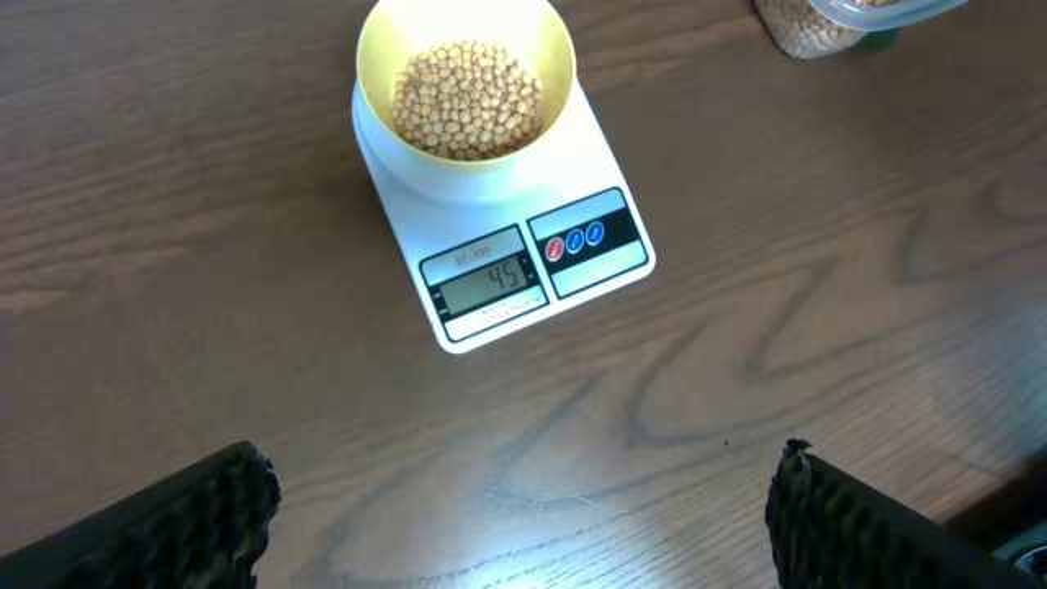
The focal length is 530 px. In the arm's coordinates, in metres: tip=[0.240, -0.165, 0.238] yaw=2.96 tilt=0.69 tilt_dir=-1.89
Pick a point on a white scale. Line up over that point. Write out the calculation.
White scale: at (521, 236)
Where the gripper would land: (480, 434)
Error right in the picture ≈ 0.021 m
Error up in the picture ≈ 0.122 m
Picture right, in the arm's axes = (cos(yaw), sin(yaw)) = (cos(2.96), sin(2.96)) = (-0.984, 0.181)
Picture up, in the arm's axes = (-sin(yaw), cos(yaw)) = (-0.181, -0.984)
Move = error right × picture right + error up × picture up = 0.021 × (-0.984, 0.181) + 0.122 × (-0.181, -0.984) = (-0.043, -0.116) m
Goal = tip + move = (0.240, -0.165) + (-0.043, -0.116) = (0.197, -0.281) m
Distance to move = √((-0.043)² + (-0.116)²) = 0.124 m
Lined up already (within 0.02 m)? 0.124 ≥ 0.02, so no
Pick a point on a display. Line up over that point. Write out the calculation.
Display: at (499, 278)
Where the gripper would land: (480, 434)
Error right in the picture ≈ 0.009 m
Error up in the picture ≈ 0.095 m
Picture right, in the arm's axes = (cos(yaw), sin(yaw)) = (cos(2.96), sin(2.96)) = (-0.984, 0.181)
Picture up, in the arm's axes = (-sin(yaw), cos(yaw)) = (-0.181, -0.984)
Move = error right × picture right + error up × picture up = 0.009 × (-0.984, 0.181) + 0.095 × (-0.181, -0.984) = (-0.026, -0.092) m
Goal = tip + move = (0.240, -0.165) + (-0.026, -0.092) = (0.214, -0.257) m
Distance to move = √((-0.026)² + (-0.092)²) = 0.096 m
Lined up already (within 0.02 m)? 0.096 ≥ 0.02, so no
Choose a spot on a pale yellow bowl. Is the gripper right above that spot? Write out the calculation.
Pale yellow bowl: at (398, 33)
Where the gripper would land: (480, 434)
Error right in the picture ≈ -0.057 m
Error up in the picture ≈ 0.226 m
Picture right, in the arm's axes = (cos(yaw), sin(yaw)) = (cos(2.96), sin(2.96)) = (-0.984, 0.181)
Picture up, in the arm's axes = (-sin(yaw), cos(yaw)) = (-0.181, -0.984)
Move = error right × picture right + error up × picture up = -0.057 × (-0.984, 0.181) + 0.226 × (-0.181, -0.984) = (0.015, -0.233) m
Goal = tip + move = (0.240, -0.165) + (0.015, -0.233) = (0.255, -0.398) m
Distance to move = √(0.015² + (-0.233)²) = 0.233 m
Lined up (within 0.02 m)? 0.233 ≥ 0.02, so no
